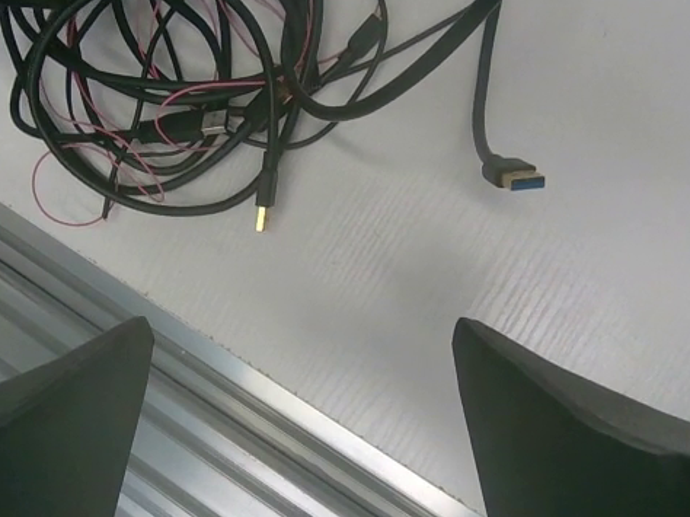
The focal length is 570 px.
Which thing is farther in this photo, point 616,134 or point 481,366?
point 616,134

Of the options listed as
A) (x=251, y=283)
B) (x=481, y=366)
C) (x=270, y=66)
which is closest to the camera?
(x=481, y=366)

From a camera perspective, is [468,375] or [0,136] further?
[0,136]

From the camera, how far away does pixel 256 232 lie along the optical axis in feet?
1.002

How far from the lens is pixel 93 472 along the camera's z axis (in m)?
0.106

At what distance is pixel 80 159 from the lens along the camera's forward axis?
311 millimetres

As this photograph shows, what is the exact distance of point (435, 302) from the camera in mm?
297

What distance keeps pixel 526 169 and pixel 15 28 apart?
296 millimetres

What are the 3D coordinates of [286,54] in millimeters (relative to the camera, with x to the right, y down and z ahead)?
(-31, -107, 294)

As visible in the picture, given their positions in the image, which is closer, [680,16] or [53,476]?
[53,476]

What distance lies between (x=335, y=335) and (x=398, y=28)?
0.545 feet

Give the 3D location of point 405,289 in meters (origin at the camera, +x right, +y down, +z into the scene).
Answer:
(0.031, 0.016, 0.298)

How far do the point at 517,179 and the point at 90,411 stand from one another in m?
0.225

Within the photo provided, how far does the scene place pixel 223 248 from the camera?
30.7 cm

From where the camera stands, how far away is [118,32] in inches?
12.42

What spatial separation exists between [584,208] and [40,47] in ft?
0.925

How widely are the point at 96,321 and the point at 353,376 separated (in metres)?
0.151

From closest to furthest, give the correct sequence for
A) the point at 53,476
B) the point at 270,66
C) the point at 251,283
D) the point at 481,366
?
the point at 53,476, the point at 481,366, the point at 270,66, the point at 251,283

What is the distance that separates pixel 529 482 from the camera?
102 mm

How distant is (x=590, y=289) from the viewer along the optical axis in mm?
290

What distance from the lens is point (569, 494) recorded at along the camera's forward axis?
0.087 m

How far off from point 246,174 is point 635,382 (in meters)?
0.226

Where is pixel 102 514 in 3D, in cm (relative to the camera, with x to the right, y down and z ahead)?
(-5.0, 5.3, 11.1)
